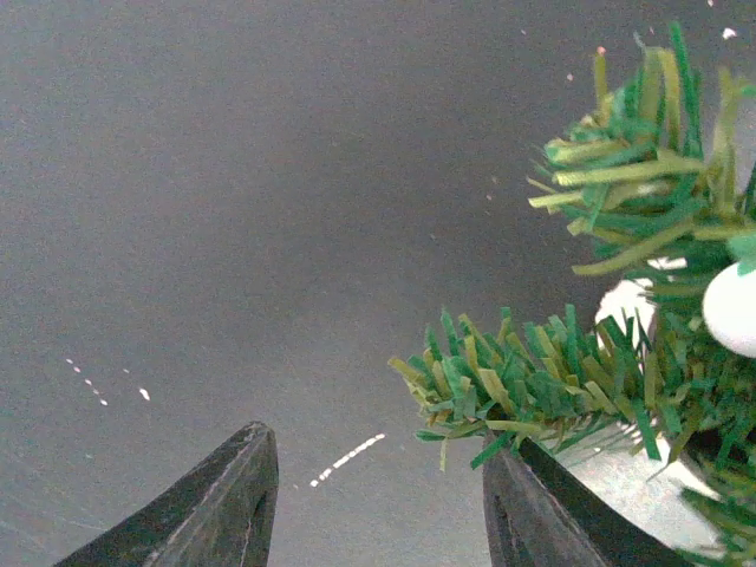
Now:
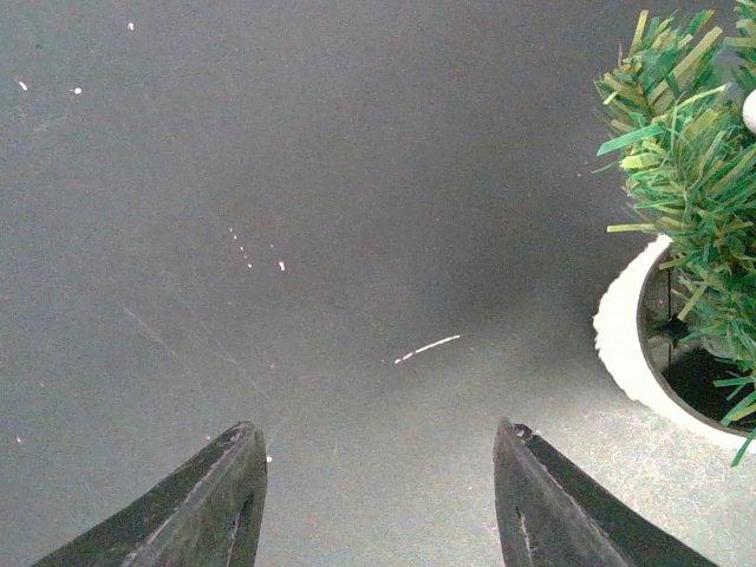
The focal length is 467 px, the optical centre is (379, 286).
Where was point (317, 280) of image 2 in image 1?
[192, 402]
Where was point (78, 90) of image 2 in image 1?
out of view
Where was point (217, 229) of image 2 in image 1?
[52, 363]
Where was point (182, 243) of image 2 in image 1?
[10, 391]
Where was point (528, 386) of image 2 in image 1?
[481, 479]
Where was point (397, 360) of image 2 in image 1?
[314, 482]
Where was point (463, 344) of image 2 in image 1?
[391, 443]
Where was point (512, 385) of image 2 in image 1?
[460, 482]
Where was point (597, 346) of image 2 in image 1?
hidden
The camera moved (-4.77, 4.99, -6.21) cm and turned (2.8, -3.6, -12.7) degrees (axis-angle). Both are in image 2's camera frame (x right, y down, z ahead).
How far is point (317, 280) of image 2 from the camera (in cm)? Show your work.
In image 1: (192, 402)
Lens distortion: small
Without the rotation = (192, 402) rotated by (-2.8, 3.6, 12.7) degrees = (200, 383)
Shift in x = 200 − 317 = -117 px
Pixels from centre = 200 − 379 = -179 px
Depth = (focal length × move right − pixels from centre × move ahead) ÷ shift = (467 × (-4.77) − (-179) × (-6.21)) ÷ (-117) = (-2227.59 − 1111.59) ÷ (-117) = -3339.18 ÷ (-117) = 28.5 cm
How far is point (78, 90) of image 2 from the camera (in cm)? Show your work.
In image 1: out of view, so can't triangulate
Estimated depth ≈ 31.5 cm
